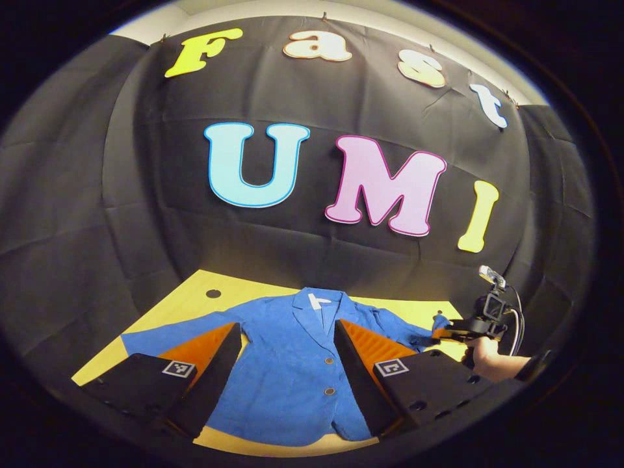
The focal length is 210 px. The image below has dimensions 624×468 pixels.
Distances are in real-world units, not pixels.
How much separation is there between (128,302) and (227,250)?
0.563 m

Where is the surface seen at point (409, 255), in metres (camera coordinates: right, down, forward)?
(0.353, 0.082, 0.684)

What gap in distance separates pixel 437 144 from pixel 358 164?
0.974 feet

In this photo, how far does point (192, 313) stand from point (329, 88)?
898mm

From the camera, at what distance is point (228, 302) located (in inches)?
23.66

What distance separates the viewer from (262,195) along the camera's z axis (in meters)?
0.629

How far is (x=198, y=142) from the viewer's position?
55.2 cm

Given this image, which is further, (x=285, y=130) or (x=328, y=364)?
(x=285, y=130)

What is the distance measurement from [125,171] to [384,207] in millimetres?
958

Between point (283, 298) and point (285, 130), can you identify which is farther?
point (283, 298)

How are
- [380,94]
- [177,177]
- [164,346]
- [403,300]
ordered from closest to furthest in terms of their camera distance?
[164,346] < [380,94] < [177,177] < [403,300]

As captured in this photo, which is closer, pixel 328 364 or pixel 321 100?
pixel 328 364

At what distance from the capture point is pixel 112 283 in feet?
1.712

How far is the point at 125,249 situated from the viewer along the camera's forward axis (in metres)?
0.585

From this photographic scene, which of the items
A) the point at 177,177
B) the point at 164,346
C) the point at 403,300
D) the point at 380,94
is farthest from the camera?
the point at 403,300

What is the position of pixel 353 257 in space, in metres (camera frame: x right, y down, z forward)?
(0.145, 0.090, 0.708)

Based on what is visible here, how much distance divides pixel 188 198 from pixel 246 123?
1.168ft

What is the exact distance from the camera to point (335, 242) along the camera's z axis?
691 mm

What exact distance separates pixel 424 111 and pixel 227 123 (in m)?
0.648

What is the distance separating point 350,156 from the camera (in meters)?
0.573

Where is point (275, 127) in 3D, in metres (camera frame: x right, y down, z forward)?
(-0.099, -0.370, 0.551)

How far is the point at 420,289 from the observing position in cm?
73.9

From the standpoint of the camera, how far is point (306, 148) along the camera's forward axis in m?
0.581
